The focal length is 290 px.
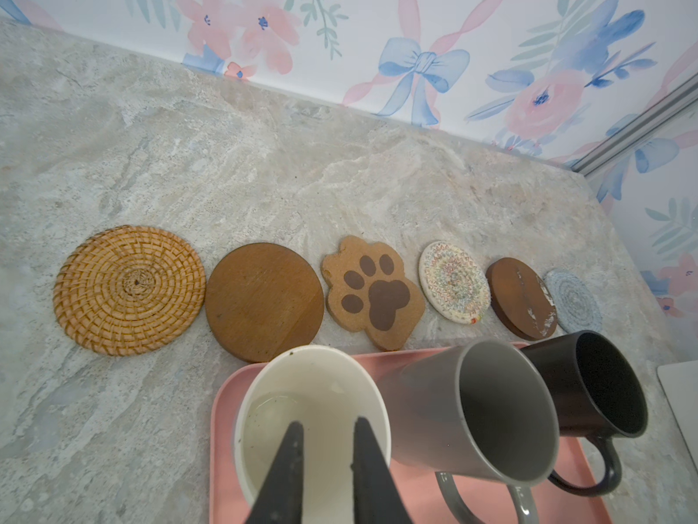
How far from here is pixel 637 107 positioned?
0.631 m

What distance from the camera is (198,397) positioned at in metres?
0.218

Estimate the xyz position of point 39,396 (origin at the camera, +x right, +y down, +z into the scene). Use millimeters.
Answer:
(-210, 85, 179)

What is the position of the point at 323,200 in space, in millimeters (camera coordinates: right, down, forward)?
(-34, -69, 359)

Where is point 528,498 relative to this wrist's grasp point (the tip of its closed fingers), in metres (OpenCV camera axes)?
(0.116, 0.079, 0.090)

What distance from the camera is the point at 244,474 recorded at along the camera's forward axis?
0.126 meters

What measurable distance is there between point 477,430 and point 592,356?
146mm

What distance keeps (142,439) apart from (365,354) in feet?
0.601

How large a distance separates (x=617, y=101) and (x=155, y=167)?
31.28 inches

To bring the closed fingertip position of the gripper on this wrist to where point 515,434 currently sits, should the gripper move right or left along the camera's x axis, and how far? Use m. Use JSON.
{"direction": "right", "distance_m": 0.126}

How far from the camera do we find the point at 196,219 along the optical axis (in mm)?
281

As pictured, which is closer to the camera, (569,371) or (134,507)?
(134,507)

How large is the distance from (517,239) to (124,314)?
1.728 feet

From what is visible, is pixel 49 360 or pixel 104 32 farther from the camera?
pixel 104 32

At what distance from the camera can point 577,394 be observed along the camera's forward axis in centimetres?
25.6

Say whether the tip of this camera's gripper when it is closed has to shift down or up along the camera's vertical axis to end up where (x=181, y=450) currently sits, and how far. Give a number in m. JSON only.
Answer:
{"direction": "down", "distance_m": 0.075}

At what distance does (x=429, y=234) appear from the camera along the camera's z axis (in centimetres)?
41.1

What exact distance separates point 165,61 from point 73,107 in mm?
141

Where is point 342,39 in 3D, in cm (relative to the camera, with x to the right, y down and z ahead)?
(-1.2, -28.5, 41.0)

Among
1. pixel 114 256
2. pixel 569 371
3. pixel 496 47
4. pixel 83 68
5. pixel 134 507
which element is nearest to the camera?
pixel 134 507

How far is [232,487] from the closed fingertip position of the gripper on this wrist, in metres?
0.164

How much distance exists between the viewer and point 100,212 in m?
0.245

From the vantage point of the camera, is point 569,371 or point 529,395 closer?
point 529,395

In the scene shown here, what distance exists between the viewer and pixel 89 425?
18.4cm

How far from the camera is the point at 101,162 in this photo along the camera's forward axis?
0.870 feet

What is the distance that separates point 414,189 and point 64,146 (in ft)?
1.330

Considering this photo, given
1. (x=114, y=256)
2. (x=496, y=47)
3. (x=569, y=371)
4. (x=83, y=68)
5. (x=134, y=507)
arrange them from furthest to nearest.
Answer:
(x=496, y=47)
(x=83, y=68)
(x=569, y=371)
(x=114, y=256)
(x=134, y=507)
